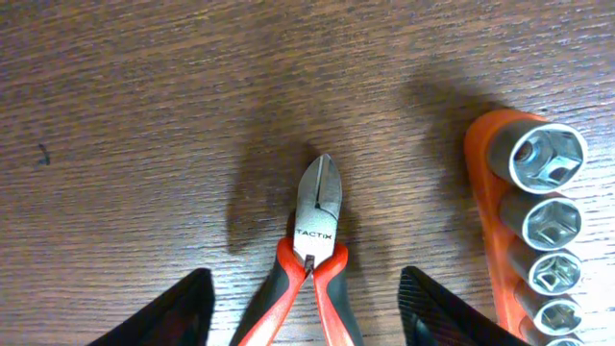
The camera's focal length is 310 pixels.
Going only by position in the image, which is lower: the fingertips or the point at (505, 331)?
the point at (505, 331)

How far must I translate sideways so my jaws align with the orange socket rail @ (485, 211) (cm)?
5.1 to the right

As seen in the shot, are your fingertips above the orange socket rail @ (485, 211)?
no

